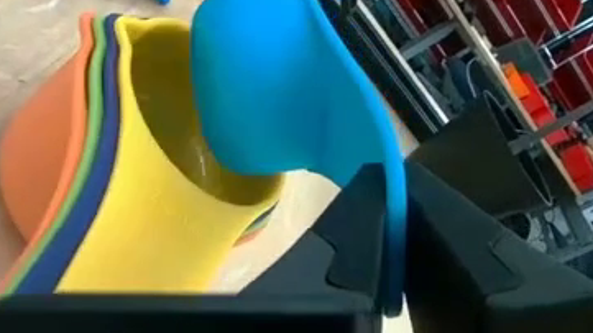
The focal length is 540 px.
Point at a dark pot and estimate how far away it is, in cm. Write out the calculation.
Location: (467, 155)
Edge pixels: (448, 124), (521, 213)
Size in the image = √((521 - 448)² + (213 - 124)²) = 115 px
True size ≈ 9.6 cm
Depth = focal length · true size / size in the image = 540 · 9.6 / 115 = 45.1 cm
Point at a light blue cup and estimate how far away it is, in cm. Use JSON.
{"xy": [288, 99], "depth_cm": 12.7}
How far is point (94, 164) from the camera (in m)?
0.125
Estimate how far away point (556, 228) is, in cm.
363.5
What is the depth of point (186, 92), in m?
0.183
